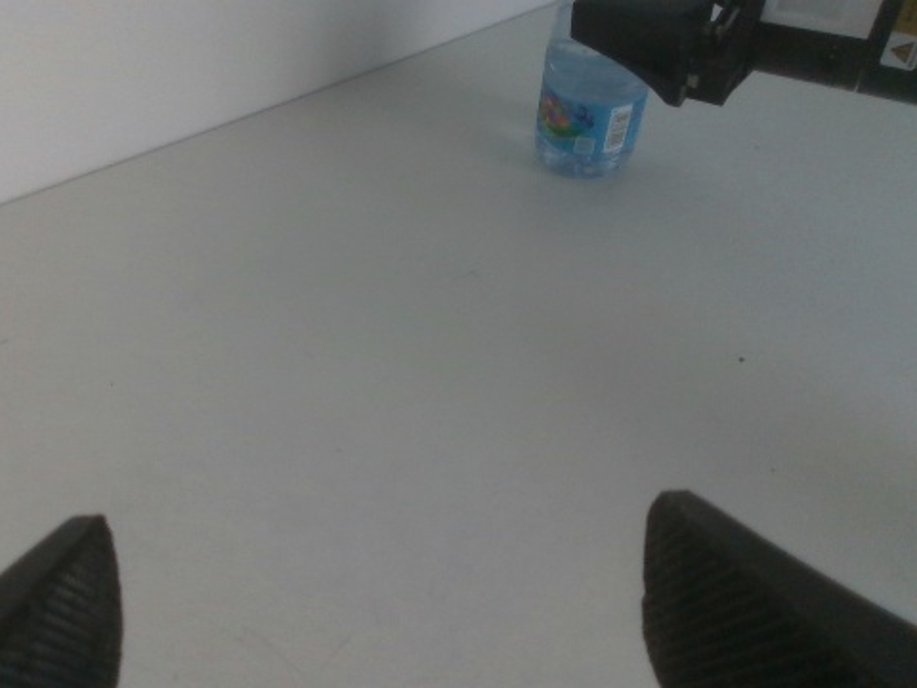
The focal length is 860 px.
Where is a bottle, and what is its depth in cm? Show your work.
Position in the image: (595, 96)
Edge pixels: (543, 84), (644, 98)
Size in pixels = √((644 - 543)² + (98 - 84)²) = 102 px
Actual size ≈ 6.2 cm
Depth = focal length × actual size / size in pixels = 860 × 6.2 / 102 = 52.3 cm
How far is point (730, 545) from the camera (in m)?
0.097
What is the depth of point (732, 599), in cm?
9.3
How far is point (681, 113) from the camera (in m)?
0.619
